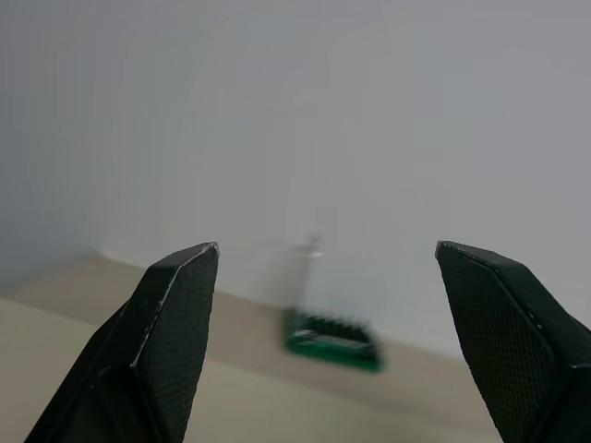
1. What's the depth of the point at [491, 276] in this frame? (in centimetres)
About 7.4 centimetres
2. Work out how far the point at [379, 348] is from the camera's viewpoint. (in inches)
About 21.7 inches
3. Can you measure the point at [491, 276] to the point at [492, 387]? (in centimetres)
About 2.3 centimetres
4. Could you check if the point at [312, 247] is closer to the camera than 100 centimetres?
Yep
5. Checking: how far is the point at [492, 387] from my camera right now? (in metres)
About 0.074 metres
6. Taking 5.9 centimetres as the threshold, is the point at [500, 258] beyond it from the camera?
Yep
